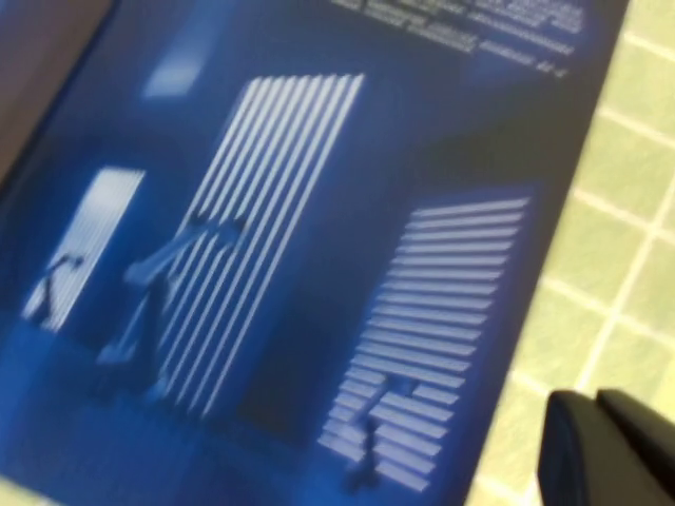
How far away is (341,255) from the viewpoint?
25.6 cm

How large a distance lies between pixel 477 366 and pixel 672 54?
7.00 inches

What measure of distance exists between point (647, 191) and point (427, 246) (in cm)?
10.0

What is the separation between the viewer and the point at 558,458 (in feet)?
0.351

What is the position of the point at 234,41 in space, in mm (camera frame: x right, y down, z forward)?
(-45, -99, 283)

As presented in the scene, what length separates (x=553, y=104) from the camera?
27.9 cm

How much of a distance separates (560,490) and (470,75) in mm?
215

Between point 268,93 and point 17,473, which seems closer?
point 17,473

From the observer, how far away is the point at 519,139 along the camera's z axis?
0.273 m

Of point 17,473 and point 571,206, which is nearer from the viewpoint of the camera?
point 17,473

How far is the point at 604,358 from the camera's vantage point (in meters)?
0.254

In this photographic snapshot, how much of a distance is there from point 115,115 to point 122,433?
131 millimetres

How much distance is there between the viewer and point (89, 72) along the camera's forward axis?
277 mm

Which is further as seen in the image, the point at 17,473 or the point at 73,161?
the point at 73,161

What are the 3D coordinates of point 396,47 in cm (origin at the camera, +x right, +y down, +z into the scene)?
(2.6, -9.7, 28.5)

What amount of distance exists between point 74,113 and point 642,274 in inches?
9.66

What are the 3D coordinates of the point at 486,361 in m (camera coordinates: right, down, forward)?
(0.057, 0.036, 0.245)

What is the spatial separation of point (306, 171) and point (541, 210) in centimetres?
9.8

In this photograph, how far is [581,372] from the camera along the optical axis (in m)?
0.252

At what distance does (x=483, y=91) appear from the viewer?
28.0 cm

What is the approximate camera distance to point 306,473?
0.232 meters
